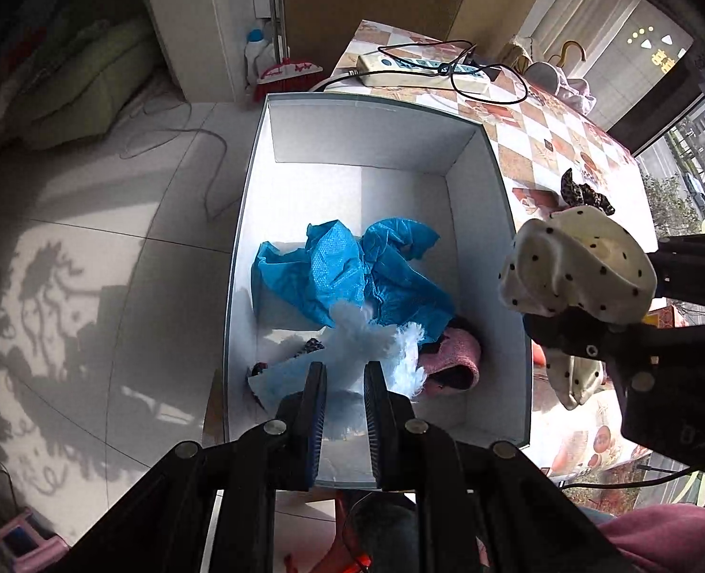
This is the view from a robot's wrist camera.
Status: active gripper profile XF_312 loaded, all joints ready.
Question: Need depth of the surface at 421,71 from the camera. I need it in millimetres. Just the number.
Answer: 335

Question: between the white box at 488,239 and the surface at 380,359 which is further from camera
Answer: white box at 488,239

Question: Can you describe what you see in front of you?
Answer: I see an open box holding blue, pale blue and pink fabric items, beside a table with a checkered cover, while a black gripper on the right holds a cream fabric loop with dark dots.

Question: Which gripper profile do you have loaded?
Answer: The loaded gripper profile is XF_312.

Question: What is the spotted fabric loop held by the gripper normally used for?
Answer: Tying up hair.

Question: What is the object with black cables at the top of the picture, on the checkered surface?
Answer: It is a white power strip with black cables around it.

